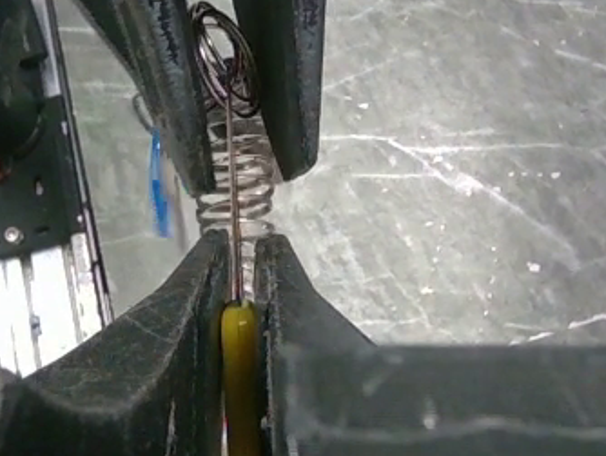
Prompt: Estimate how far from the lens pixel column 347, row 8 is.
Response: 55.3 cm

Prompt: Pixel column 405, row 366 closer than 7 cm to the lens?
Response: yep

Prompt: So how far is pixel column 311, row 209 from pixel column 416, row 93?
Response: 12.1 cm

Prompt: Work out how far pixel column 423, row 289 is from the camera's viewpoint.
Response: 48.8 cm

